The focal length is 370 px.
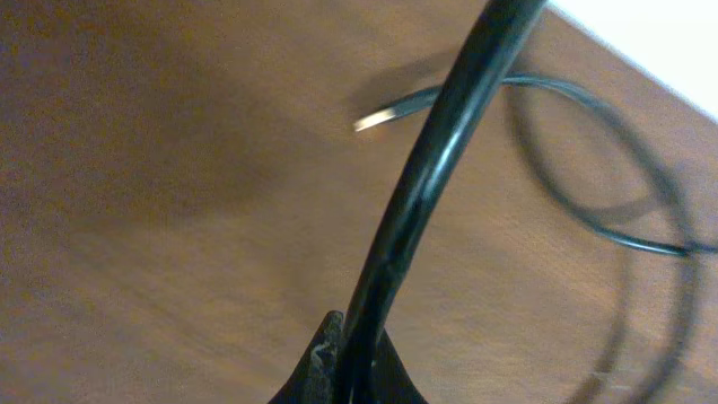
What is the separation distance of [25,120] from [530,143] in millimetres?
232

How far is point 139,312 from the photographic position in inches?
5.55

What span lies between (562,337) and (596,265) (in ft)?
0.140

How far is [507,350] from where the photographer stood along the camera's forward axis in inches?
6.60

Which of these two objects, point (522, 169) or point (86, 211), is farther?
point (522, 169)

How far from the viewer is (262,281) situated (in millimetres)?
153

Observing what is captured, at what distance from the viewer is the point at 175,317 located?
5.64 inches

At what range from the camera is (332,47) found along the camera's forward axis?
184mm

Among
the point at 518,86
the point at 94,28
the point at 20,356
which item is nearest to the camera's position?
the point at 20,356

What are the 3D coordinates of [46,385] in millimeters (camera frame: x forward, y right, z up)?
(130, -112, -66)

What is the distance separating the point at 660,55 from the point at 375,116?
17.0cm

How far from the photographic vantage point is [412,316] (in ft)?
0.532

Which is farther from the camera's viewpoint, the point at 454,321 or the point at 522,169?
the point at 522,169

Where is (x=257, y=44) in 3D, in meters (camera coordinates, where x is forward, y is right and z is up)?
(0.177, -0.049, 0.076)

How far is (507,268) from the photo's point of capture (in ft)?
0.580

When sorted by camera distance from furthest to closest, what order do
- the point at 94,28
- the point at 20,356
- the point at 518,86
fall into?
1. the point at 518,86
2. the point at 94,28
3. the point at 20,356

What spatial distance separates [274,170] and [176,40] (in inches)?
3.03

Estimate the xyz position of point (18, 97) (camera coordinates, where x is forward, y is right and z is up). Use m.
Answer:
(0.149, -0.139, 0.043)

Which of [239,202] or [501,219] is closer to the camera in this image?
[239,202]

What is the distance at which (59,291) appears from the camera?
0.450 feet

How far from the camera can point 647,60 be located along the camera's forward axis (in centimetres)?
21.0

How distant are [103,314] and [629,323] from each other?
24.0 cm

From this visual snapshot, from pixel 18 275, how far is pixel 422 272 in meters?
0.159
